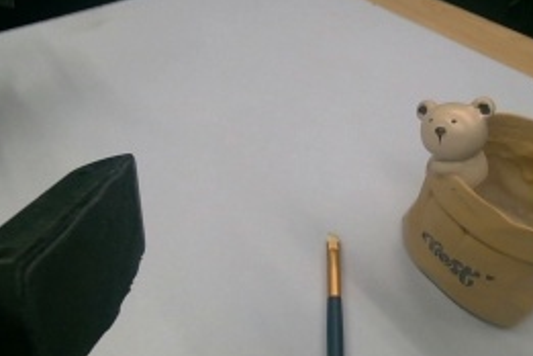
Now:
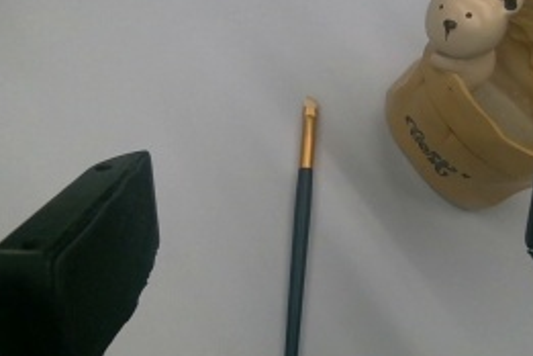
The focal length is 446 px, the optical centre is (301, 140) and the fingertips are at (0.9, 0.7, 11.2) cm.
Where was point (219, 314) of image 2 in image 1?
out of view
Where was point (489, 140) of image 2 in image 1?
[500, 228]
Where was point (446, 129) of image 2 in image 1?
[460, 231]
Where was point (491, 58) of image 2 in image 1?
[482, 158]
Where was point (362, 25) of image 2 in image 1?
[369, 173]
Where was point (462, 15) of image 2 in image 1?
[448, 122]
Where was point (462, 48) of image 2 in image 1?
[455, 148]
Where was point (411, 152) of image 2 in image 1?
[434, 270]
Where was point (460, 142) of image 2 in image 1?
[476, 239]
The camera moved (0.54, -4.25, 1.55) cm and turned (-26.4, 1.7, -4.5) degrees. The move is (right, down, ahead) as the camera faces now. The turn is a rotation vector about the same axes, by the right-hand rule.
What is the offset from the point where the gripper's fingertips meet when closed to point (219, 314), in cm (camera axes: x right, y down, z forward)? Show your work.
Same point in image 1: out of view, so can't triangulate
Depth by eye: about 20.3 cm
Right of the camera = (x - centre x) * depth / focal length = (219 - 301) * 20.3 / 446 = -3.7 cm
Down from the camera = (y - centre y) * depth / focal length = (314 - 140) * 20.3 / 446 = 7.9 cm
From the fingertips = (right, down, depth) - fingertips = (-3.7, 7.9, 20.3) - (0.9, 0.7, 11.2) = (-4.6, 7.2, 9.1) cm
Is that point where the fingertips would close? no
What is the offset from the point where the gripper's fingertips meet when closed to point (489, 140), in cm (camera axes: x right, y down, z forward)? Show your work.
Same point in image 1: (500, 228)
Lens distortion: small
Without the rotation = (500, 228) rotated by (26.4, -1.7, 4.5) degrees = (487, 34)
Parallax in y = 34 - 140 = -106 px
Pixels from centre = 34 - 140 = -106 px
Depth = (focal length * move down - pixels from centre * move ahead) / parallax = (446 * (-4.25) - (-106) * 1.55) / (-106) = (-1895.5 - (-164.3)) / (-106) = -1731.2 / (-106) = 16.3 cm
Right of the camera = (x - centre x) * depth / focal length = (489 - 301) * 16.3 / 446 = 6.9 cm
Down from the camera = (y - centre y) * depth / focal length = (140 - 140) * 16.3 / 446 = 0.0 cm
From the fingertips = (right, down, depth) - fingertips = (6.9, 0.0, 16.3) - (0.9, 0.7, 11.2) = (6.0, -0.7, 5.1) cm
Is that point where the fingertips would close? no
